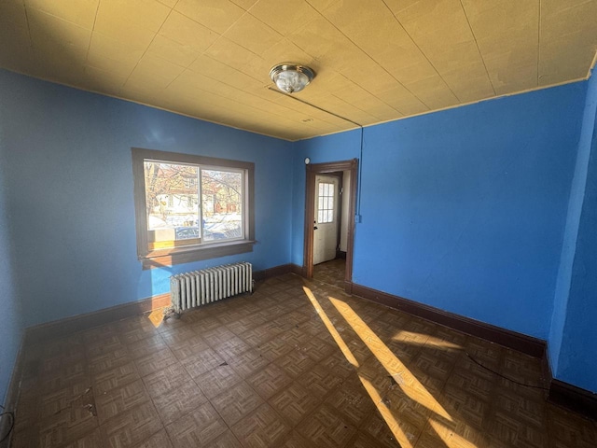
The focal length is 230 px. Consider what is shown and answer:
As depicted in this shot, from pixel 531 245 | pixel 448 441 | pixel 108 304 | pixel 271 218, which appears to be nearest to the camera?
pixel 448 441

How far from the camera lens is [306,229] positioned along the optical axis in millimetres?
4363

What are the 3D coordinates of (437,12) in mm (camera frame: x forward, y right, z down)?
(1269, 774, -1172)

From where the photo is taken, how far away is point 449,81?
2.03 metres

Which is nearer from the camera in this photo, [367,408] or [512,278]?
[367,408]

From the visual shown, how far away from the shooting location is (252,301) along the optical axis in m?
3.37

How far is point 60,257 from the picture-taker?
7.66 feet

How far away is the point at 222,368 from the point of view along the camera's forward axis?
204cm

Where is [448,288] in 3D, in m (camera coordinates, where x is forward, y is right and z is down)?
(2.74, 1.79, 0.78)

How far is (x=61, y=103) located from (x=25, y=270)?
1.65 m

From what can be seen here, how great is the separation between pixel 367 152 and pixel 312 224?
1.60 meters

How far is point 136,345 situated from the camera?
90.5 inches

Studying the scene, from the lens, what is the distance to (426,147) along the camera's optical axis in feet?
9.30

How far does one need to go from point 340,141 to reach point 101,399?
395 centimetres

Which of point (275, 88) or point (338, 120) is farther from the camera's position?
point (338, 120)

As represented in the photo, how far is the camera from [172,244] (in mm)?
3176

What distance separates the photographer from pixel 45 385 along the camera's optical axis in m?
1.79

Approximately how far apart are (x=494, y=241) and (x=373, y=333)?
5.35 feet

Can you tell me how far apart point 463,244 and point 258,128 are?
3.21m

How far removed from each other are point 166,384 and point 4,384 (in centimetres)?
98

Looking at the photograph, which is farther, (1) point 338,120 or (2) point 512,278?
(1) point 338,120

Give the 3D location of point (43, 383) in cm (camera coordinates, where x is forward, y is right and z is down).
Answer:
(182, -203, 126)

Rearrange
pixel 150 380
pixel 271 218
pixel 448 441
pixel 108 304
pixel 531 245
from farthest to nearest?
pixel 271 218
pixel 108 304
pixel 531 245
pixel 150 380
pixel 448 441
